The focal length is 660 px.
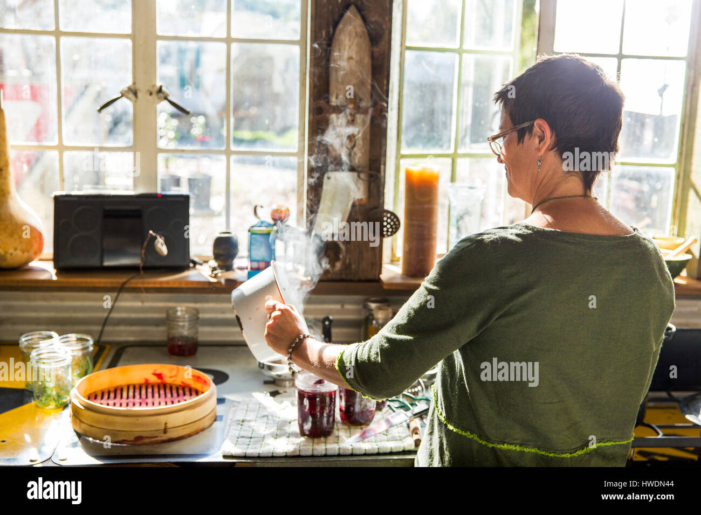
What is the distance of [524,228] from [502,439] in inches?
14.8

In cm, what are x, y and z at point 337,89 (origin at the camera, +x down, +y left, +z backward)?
(-58, 5, -227)

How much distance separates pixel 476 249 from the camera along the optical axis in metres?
1.07

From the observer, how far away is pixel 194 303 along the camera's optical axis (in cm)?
238

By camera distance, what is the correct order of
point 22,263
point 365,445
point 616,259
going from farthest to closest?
point 22,263
point 365,445
point 616,259

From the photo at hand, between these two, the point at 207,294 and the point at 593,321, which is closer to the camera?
the point at 593,321

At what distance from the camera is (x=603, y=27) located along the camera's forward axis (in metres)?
2.44

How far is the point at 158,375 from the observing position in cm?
192

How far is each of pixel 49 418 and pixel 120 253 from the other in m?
0.68

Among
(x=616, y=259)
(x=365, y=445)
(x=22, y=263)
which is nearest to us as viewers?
(x=616, y=259)

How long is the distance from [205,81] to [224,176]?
0.35 metres

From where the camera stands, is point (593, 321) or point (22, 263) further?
point (22, 263)

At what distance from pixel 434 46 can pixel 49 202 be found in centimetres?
154

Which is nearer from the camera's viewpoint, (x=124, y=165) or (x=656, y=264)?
(x=656, y=264)

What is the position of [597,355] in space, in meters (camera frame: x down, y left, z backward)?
(0.16, -0.41, -1.10)

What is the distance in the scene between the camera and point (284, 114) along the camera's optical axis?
2.46 meters

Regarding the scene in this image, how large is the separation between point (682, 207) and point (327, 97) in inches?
56.0

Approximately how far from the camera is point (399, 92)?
2.46 metres

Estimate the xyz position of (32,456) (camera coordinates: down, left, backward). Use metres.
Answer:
(0.47, 0.75, -1.56)

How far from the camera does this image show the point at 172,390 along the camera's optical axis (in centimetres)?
189

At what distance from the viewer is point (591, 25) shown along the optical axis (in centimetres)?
242

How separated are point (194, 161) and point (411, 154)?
32.0 inches
